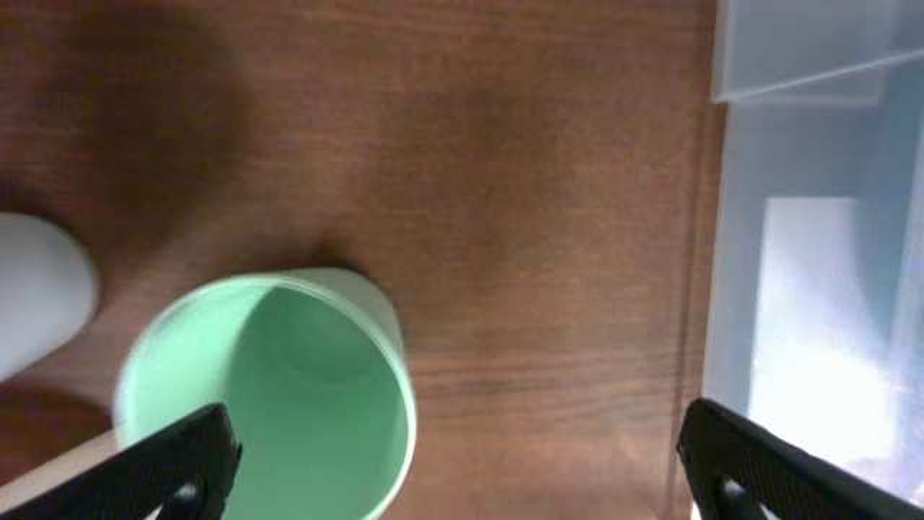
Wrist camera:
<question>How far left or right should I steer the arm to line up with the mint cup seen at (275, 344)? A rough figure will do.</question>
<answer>8 centimetres to the left</answer>
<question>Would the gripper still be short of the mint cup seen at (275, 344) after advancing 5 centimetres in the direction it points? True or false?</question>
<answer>true</answer>
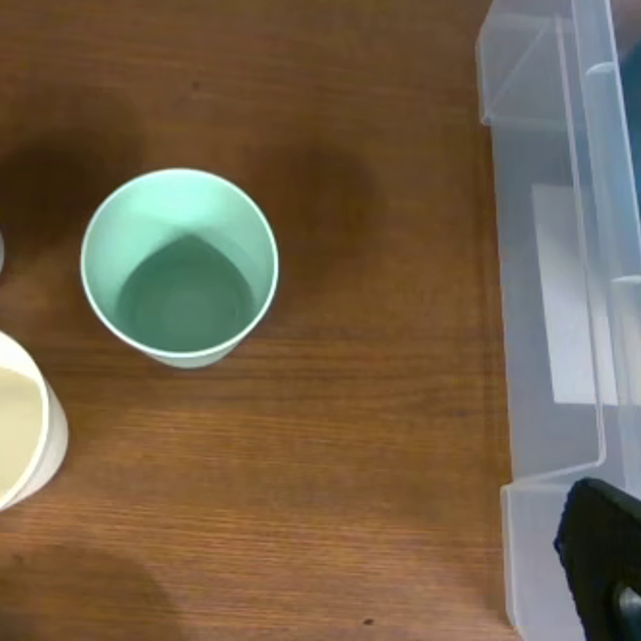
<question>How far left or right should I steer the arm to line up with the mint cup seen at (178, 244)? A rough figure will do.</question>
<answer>4 centimetres to the left</answer>
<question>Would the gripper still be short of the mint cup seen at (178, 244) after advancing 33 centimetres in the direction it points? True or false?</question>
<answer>false</answer>
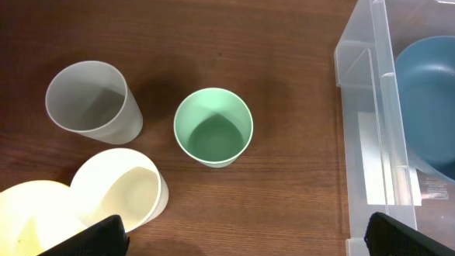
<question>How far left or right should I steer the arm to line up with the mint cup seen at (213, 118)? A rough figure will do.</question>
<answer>4 centimetres to the left</answer>
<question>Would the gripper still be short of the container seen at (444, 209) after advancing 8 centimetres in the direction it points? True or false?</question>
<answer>true</answer>
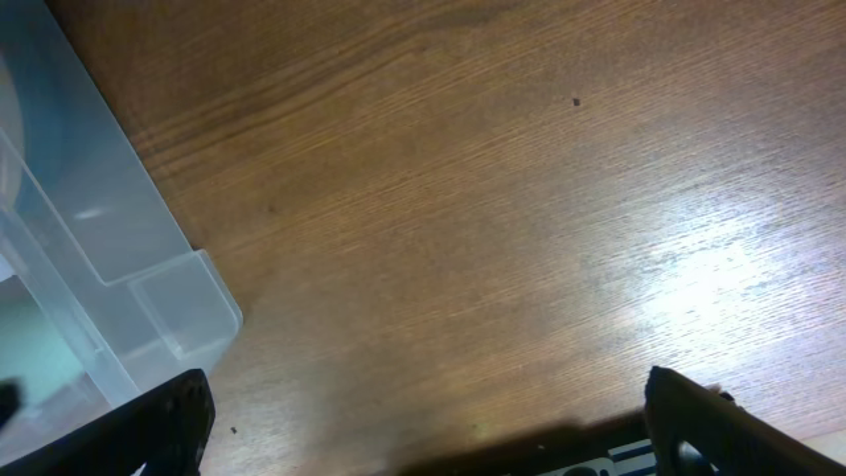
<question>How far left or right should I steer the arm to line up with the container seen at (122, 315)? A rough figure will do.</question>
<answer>21 centimetres to the left</answer>
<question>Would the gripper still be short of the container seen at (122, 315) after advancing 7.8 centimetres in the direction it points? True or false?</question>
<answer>true</answer>
